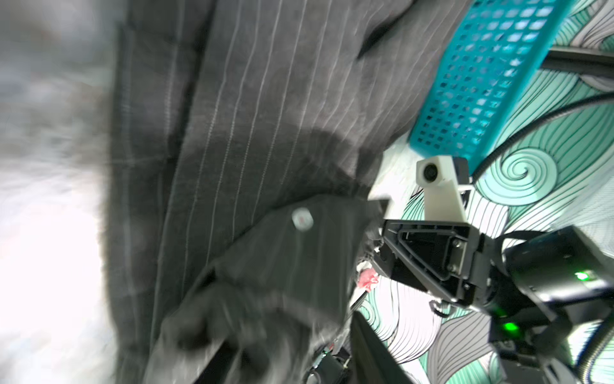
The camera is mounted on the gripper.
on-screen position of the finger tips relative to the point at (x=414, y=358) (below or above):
above
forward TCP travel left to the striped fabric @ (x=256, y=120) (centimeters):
4.0
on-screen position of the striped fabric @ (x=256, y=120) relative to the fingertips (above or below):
above
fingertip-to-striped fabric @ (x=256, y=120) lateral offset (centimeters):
1.9 left
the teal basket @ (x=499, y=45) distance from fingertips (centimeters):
35.3
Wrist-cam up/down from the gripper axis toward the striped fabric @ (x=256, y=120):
up
